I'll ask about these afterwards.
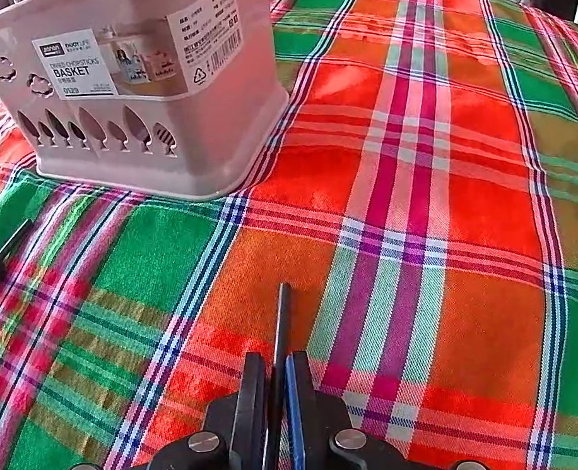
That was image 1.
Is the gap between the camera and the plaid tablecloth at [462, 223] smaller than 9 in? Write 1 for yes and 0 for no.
1
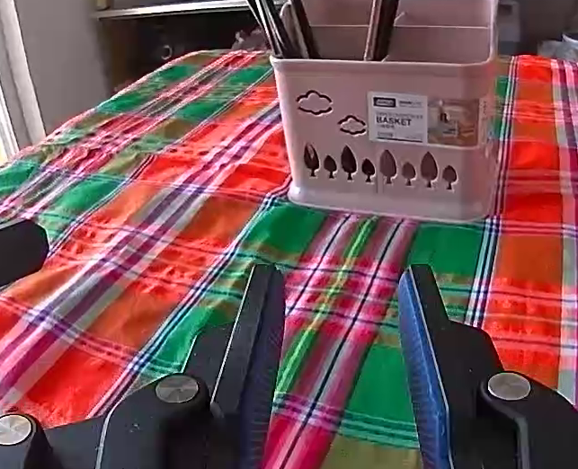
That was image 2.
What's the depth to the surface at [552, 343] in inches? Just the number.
10.0
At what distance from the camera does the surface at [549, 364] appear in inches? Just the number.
9.6
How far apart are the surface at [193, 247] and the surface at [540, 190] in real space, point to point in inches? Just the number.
9.8
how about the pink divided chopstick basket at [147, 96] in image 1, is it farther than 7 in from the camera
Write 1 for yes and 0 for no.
0
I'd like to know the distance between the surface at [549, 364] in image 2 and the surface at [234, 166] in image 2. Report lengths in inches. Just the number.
11.7
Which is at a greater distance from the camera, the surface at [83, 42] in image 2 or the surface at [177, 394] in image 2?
surface at [83, 42] in image 2
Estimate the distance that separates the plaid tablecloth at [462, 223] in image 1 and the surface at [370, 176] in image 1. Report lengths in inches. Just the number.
1.8
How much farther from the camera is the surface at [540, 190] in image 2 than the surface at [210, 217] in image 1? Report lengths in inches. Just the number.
8.1
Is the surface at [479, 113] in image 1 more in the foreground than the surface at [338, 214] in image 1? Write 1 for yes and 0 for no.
0
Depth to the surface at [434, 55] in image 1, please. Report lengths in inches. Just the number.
9.6
